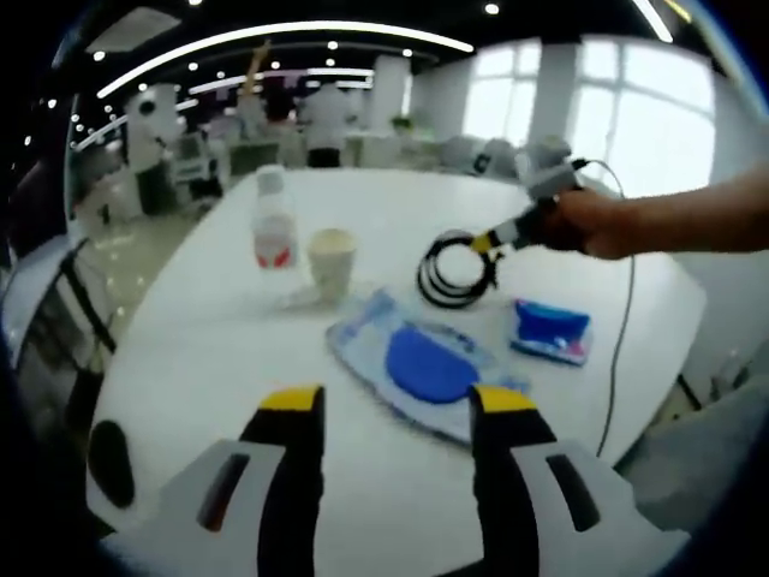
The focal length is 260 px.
Packing a shelf left to right in the order shown in the photo, does the small blue packet seen at (x=550, y=331) go in before or after the paper cup?
Answer: after
In a horizontally flipped copy of this image, which side of the blue-and-white wipes pack would the plastic bottle seen at (x=274, y=228) be on, left or right?
Answer: right
If the aim is to nudge the plastic bottle seen at (x=274, y=228) so it ends up nearer the blue-and-white wipes pack, should the gripper contact the plastic bottle seen at (x=274, y=228) on its right or left side from the camera's perspective?
Answer: left
Which side of the image is free of the small blue packet seen at (x=550, y=331), left or right?
Answer: left
